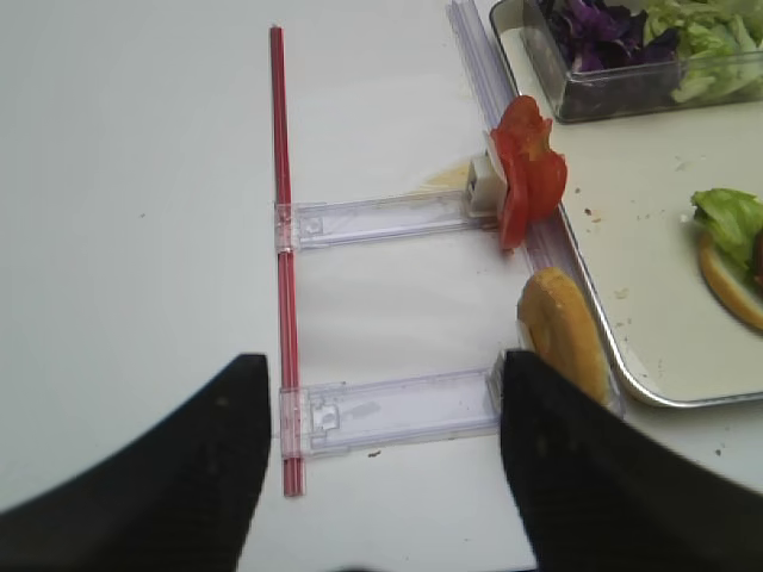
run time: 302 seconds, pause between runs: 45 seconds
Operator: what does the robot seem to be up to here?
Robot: it looks like it's handling sandwich or burger ingredients, like bread and veggies.
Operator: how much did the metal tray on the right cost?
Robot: can't tell that from a photo.
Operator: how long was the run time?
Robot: the run time was 302 seconds.
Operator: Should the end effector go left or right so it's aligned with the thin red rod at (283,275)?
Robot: Left.
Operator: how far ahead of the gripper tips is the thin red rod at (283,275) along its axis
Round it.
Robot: Approximately 0.25 m.
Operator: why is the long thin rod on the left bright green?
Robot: it's not green, the long thin rod on the left is red.
